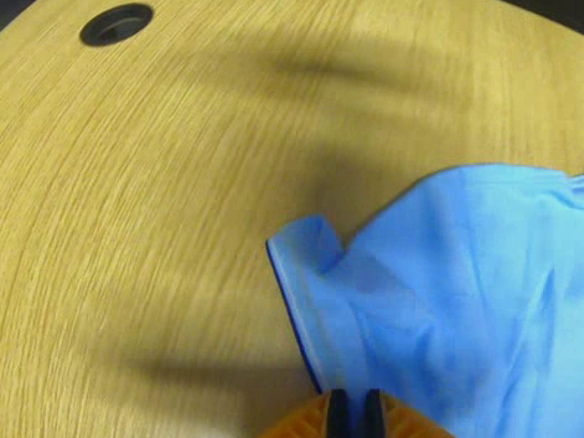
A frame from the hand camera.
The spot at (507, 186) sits 18.3 centimeters from the camera.
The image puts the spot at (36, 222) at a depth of 18.7 centimeters.
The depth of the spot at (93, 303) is 17.0 centimeters.
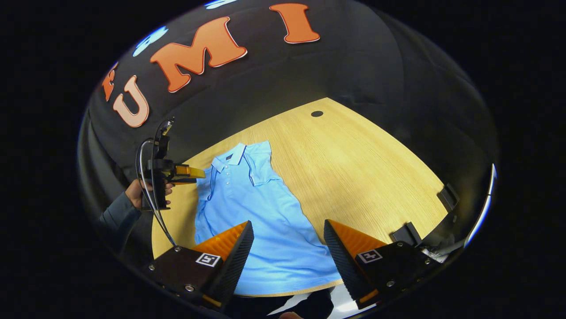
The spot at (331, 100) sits 60.8 centimeters from the camera.
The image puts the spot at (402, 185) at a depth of 24.4 centimeters.
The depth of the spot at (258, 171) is 41.4 centimeters.
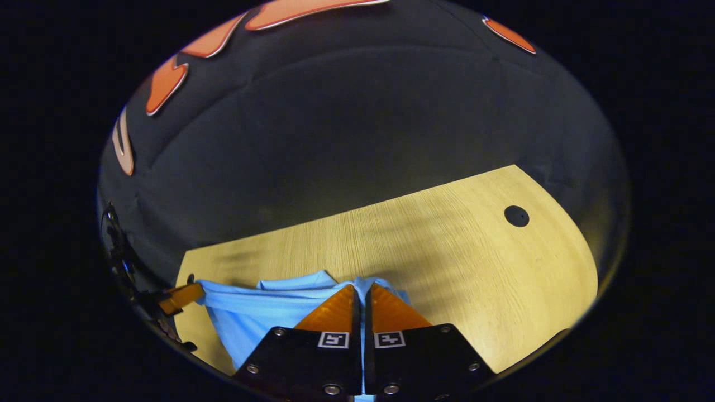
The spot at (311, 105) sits 16.7 centimeters from the camera.
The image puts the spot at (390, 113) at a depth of 18.9 centimeters.
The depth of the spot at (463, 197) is 29.2 centimeters.
